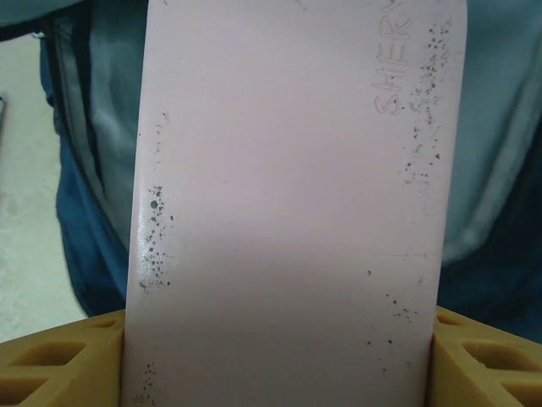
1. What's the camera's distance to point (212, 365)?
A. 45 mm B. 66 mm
B
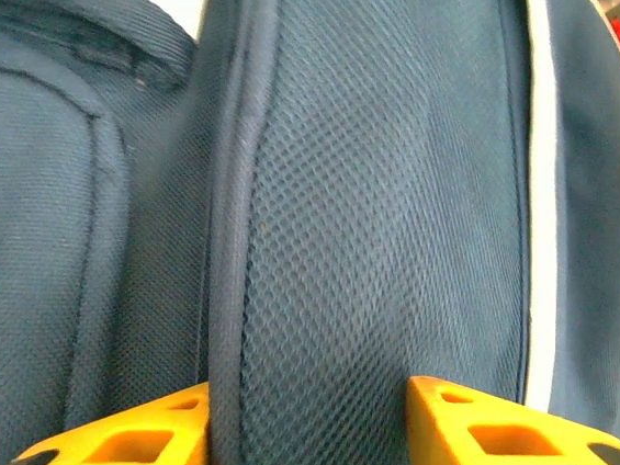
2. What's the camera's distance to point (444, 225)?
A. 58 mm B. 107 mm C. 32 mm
B
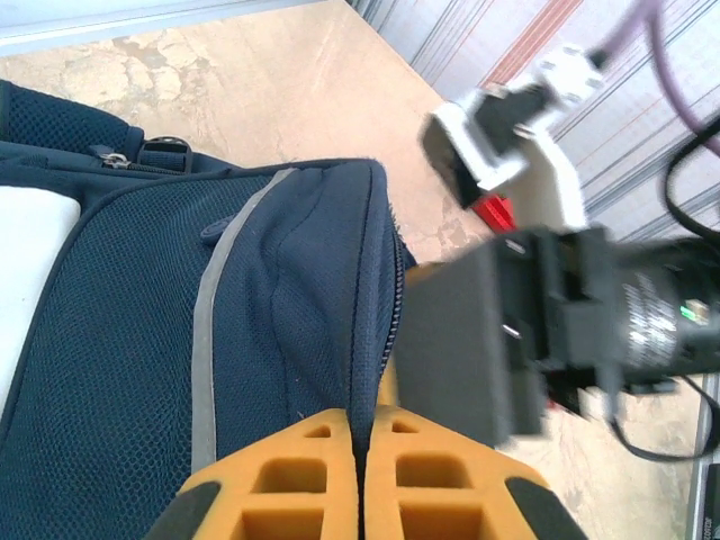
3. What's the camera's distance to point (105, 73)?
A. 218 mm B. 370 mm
B
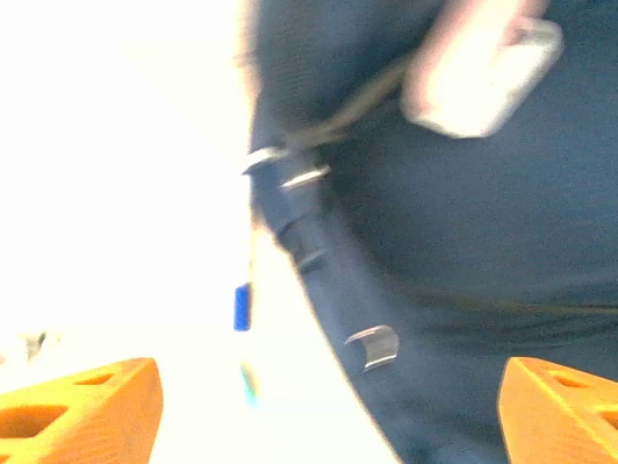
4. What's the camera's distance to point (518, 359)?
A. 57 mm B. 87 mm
B
